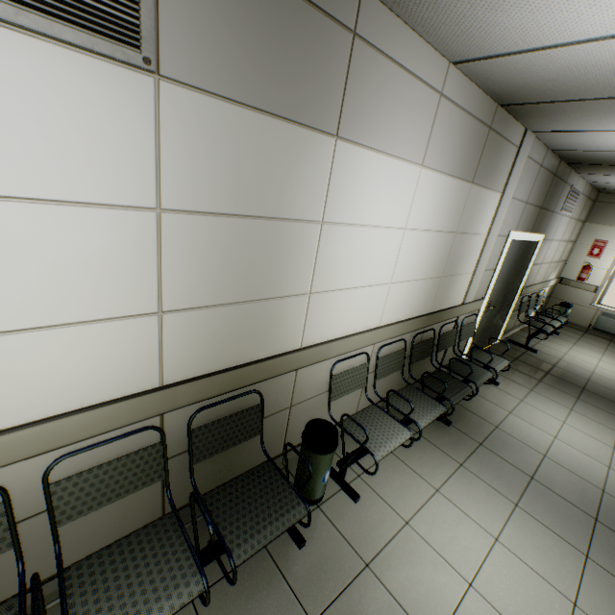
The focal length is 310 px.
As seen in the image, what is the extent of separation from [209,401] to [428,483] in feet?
7.09

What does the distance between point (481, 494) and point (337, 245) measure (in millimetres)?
2593

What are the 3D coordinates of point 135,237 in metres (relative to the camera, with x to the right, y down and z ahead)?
(-0.75, -0.30, 1.34)

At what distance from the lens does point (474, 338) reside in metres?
5.18

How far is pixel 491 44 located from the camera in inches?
74.5

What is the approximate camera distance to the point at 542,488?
295 centimetres

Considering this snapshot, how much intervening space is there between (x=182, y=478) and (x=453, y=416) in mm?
3141

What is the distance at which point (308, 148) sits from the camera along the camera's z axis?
1.74 metres

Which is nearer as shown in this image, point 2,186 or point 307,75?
point 2,186

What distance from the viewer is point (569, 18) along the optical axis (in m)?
1.55

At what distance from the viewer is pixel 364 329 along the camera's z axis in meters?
2.85

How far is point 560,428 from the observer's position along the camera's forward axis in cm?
390

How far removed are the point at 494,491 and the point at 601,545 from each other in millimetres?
783

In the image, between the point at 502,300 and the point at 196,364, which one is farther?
the point at 502,300

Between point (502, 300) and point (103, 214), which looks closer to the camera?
point (103, 214)

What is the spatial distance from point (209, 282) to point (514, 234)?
15.3ft

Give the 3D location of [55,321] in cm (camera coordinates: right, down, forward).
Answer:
(-104, 6, 127)

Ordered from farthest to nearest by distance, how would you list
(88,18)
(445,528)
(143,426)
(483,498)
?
(483,498) → (445,528) → (143,426) → (88,18)

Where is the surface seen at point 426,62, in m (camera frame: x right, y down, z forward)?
(0.81, -1.66, 2.09)

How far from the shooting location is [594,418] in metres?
4.23

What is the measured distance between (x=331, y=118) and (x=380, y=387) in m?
2.77

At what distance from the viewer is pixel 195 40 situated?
1223 millimetres

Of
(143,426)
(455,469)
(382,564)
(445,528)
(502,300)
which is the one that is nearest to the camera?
(143,426)
